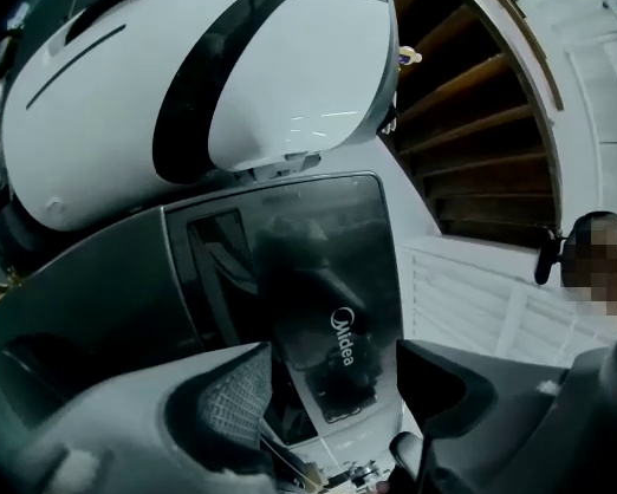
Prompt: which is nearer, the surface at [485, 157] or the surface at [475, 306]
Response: Pretty sure it's the surface at [485, 157].

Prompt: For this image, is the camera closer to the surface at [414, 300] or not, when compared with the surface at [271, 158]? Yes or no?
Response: no

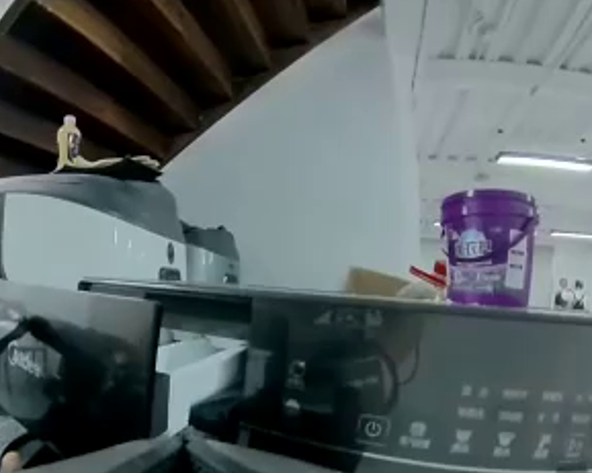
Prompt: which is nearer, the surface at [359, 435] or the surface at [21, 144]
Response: Pretty sure it's the surface at [359, 435].

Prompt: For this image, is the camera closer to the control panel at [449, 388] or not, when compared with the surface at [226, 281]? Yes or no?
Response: yes

